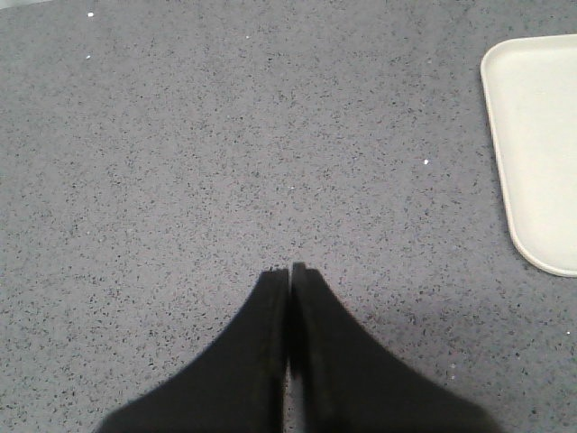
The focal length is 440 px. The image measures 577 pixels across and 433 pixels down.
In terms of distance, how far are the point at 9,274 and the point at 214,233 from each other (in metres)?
0.18

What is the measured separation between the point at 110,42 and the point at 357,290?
40.5cm

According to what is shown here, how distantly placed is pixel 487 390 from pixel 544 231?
4.73 inches

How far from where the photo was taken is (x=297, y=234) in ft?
1.16

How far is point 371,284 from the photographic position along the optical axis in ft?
1.06

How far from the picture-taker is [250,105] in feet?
1.42

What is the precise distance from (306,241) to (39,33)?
0.45 m

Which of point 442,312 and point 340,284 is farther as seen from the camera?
point 340,284

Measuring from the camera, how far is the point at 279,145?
1.318ft

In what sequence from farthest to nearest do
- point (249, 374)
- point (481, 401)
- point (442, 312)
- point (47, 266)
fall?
point (47, 266) > point (442, 312) > point (481, 401) > point (249, 374)

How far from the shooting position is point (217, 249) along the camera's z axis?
0.36 m

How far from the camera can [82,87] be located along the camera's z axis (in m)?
0.49

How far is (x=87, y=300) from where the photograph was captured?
0.36 m

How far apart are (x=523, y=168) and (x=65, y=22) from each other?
1.772 ft

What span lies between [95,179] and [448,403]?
0.41 meters

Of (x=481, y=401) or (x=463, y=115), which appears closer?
(x=481, y=401)

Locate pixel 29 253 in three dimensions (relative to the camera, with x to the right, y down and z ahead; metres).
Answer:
(-0.228, 0.050, 0.391)

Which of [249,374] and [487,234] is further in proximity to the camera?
[487,234]

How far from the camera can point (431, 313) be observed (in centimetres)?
30.7

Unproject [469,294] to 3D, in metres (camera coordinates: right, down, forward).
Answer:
(0.125, 0.068, 0.309)

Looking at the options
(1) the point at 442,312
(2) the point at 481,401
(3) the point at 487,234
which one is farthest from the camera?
(3) the point at 487,234

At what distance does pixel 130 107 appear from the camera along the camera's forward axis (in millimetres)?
459

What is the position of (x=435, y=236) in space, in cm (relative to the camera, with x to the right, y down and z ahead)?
(11.0, 3.0, 33.4)
